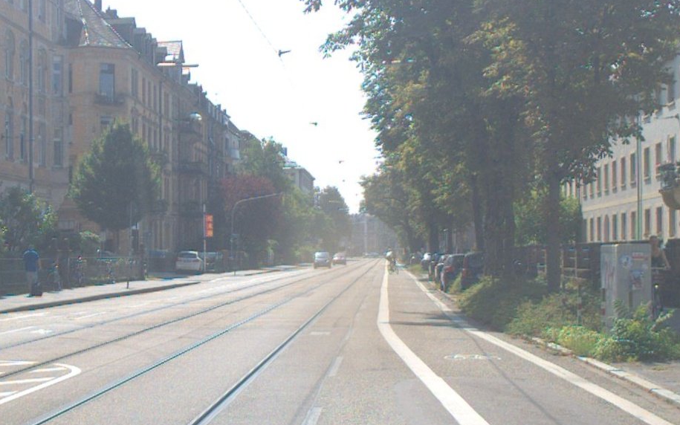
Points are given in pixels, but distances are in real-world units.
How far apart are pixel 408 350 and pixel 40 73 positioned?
50.7m

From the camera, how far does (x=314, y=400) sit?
12344 millimetres

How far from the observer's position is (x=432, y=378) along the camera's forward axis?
565 inches

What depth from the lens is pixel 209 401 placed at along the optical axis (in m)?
12.3

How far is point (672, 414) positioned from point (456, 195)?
142 ft

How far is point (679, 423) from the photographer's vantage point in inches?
446

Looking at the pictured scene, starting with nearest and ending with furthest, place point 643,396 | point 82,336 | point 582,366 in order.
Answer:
point 643,396 → point 582,366 → point 82,336

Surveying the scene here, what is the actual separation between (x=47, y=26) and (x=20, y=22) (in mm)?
4926

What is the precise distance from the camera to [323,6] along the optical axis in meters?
32.7

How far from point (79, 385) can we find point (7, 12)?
161 ft

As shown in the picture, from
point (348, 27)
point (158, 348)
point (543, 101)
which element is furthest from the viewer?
point (348, 27)

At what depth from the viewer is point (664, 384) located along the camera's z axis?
14.1 metres

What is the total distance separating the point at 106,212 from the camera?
2762 inches

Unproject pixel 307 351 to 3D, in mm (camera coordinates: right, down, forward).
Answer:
(-493, 2002, 18072)

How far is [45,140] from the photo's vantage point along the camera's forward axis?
2568 inches

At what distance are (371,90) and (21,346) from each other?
5862cm

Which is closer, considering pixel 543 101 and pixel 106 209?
pixel 543 101

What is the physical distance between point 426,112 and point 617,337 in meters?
28.3

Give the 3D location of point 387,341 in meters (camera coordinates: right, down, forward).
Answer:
(0.78, 2.05, 20.09)

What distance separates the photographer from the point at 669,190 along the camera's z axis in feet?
185

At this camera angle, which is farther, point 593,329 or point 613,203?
point 613,203

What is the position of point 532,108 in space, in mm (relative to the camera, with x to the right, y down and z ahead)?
(3828, -1990, 24700)

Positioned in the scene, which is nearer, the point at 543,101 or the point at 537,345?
the point at 537,345
